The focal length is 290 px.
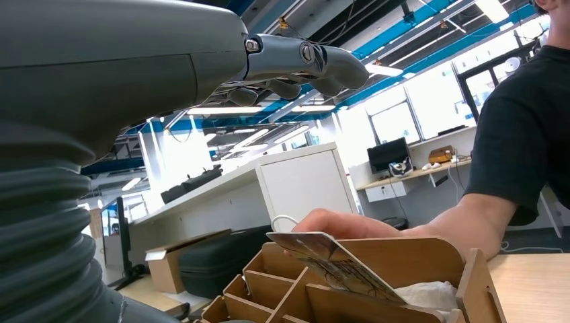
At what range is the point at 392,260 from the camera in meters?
0.162

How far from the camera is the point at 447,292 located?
0.133m

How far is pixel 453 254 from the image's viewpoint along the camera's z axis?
0.138 metres

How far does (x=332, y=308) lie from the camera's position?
0.170 meters

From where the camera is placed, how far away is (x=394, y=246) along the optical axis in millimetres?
159

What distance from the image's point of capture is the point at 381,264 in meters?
0.167
